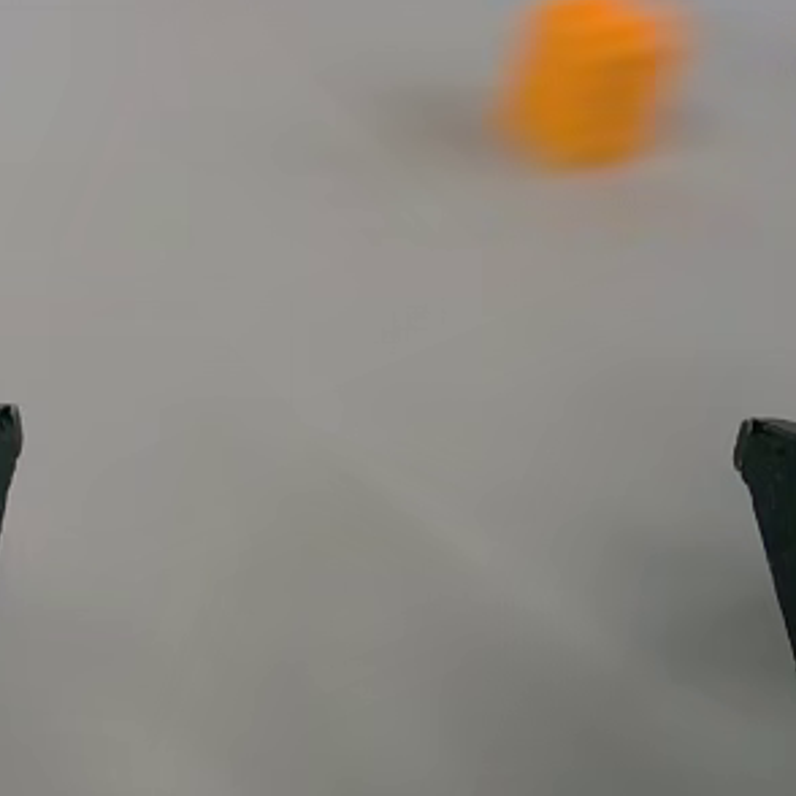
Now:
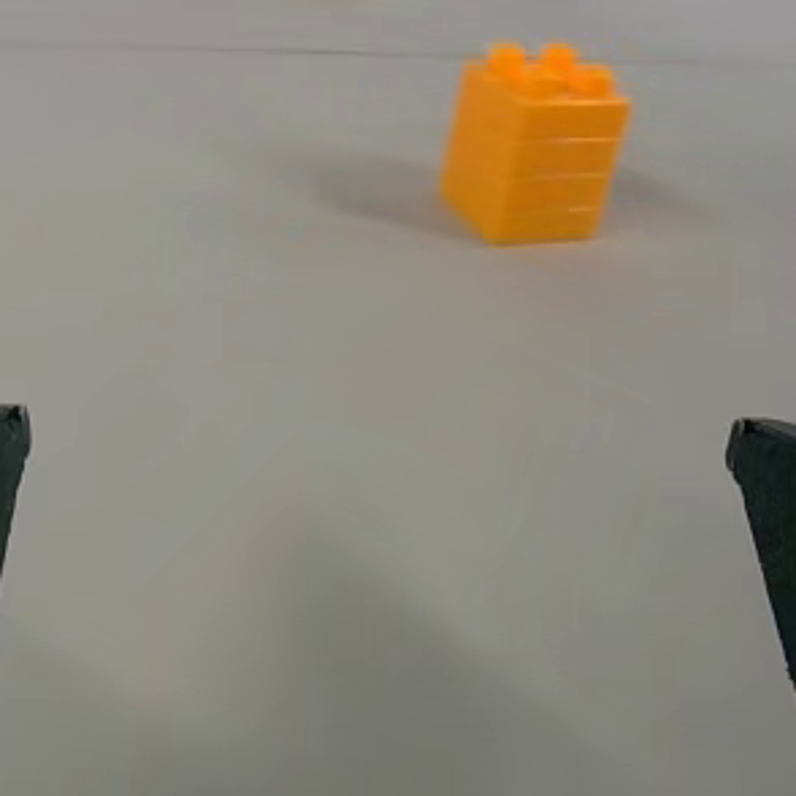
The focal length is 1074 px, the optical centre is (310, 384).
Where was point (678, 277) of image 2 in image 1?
[721, 200]
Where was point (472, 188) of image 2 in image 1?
[534, 115]
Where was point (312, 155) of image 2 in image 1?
[380, 81]
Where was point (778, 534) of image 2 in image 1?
on the gripper
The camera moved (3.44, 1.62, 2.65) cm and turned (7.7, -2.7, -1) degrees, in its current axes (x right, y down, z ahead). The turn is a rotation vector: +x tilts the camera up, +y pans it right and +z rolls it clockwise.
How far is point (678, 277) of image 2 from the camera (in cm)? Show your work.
In image 1: (721, 200)
Lens distortion: small
With the camera's turn undone = (721, 200) rotated by (-7.7, 2.7, 1) degrees = (776, 352)
Parallax in x = 776 − 678 = 98 px
Pixels from centre = 776 − 310 = 466 px
Depth = (focal length × move right − pixels from centre × move ahead) / parallax = (1074 × 3.44 − 466 × 2.65) / 98 = (3694.56 − 1234.9) / 98 = 2459.66 / 98 = 25.1 cm
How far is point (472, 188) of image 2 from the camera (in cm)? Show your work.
In image 1: (534, 115)
Lens distortion: small
With the camera's turn undone = (534, 115) rotated by (-7.7, 2.7, 1) degrees = (585, 266)
Parallax in x = 585 − 472 = 113 px
Pixels from centre = 585 − 310 = 275 px
Depth = (focal length × move right − pixels from centre × move ahead) / parallax = (1074 × 3.44 − 275 × 2.65) / 113 = (3694.56 − 728.75) / 113 = 2965.81 / 113 = 26.2 cm
